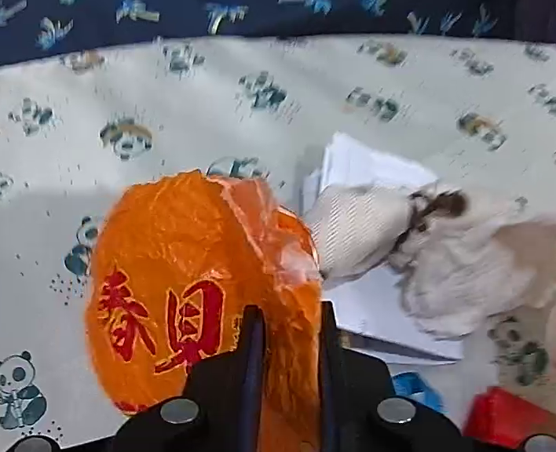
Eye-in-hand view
Input: What's the depth to the crumpled white tissue at column 451, row 256 in metres? Use a full sentence.
Output: The range from the camera to the crumpled white tissue at column 451, row 256 is 0.18 m.
Input: For this image, determine the depth of the spot at pixel column 126, row 272. In metres, please. Use a full sentence.
Output: From the look of it, the spot at pixel column 126, row 272 is 0.13 m from the camera.
Input: For the spot at pixel column 5, row 238 and the spot at pixel column 144, row 197, whose distance to the camera is larger? Use a full sentence.
Output: Between the spot at pixel column 5, row 238 and the spot at pixel column 144, row 197, the one lying at greater depth is the spot at pixel column 5, row 238.
Input: Could you estimate how far the spot at pixel column 469, row 342 is from the camera in metres? Use a full sentence.
Output: Along the camera's viewing axis, the spot at pixel column 469, row 342 is 0.21 m out.
Input: How far is the spot at pixel column 148, row 20 from where the picture was taken in metres? Use a full sentence.
Output: In this image, the depth of the spot at pixel column 148, row 20 is roughly 0.42 m.
Input: Depth-wise, which is further back, the spot at pixel column 470, row 236 or the crumpled orange plastic bag at column 192, row 279? Use a full sentence.
Output: In terms of distance to the camera, between the spot at pixel column 470, row 236 and the crumpled orange plastic bag at column 192, row 279 the larger belongs to the spot at pixel column 470, row 236.
Input: distance camera the spot at pixel column 100, row 57
In metres, please. Use a full sentence.
Output: The spot at pixel column 100, row 57 has a depth from the camera of 0.32 m.
